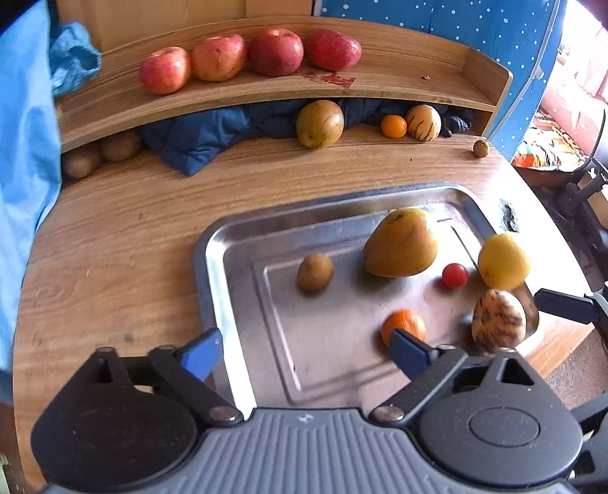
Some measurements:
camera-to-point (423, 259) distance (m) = 0.199
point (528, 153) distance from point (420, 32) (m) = 1.117
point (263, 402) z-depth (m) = 0.177
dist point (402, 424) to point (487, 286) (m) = 0.239
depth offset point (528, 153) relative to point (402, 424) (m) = 0.903
